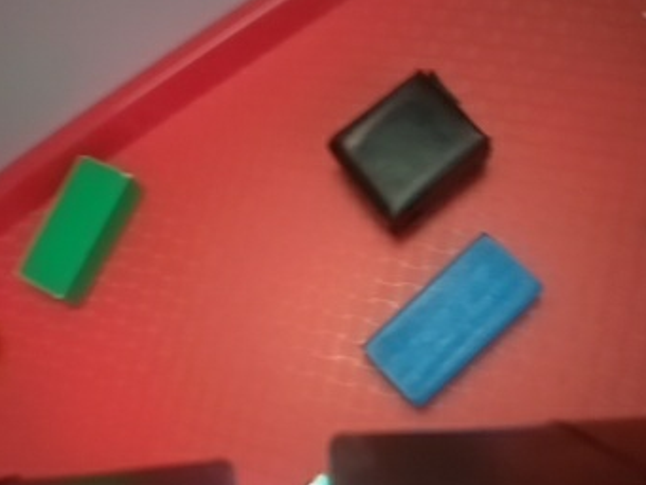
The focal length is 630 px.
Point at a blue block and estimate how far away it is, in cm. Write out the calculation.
Location: (484, 290)
Edge pixels: (388, 380), (516, 260)
Size in the image = √((516 - 388)² + (380 - 260)²) = 175 px
Actual size ≈ 6.2 cm
Distance = focal length · actual size / size in the image = 630 · 6.2 / 175 = 22.3 cm
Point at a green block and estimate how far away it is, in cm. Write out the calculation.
Location: (97, 199)
Edge pixels: (47, 293), (113, 169)
Size in the image = √((113 - 47)² + (293 - 169)²) = 140 px
Actual size ≈ 5.9 cm
Distance = focal length · actual size / size in the image = 630 · 5.9 / 140 = 26.6 cm
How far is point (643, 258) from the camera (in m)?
0.222
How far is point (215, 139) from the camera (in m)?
0.272
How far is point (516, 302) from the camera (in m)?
0.220
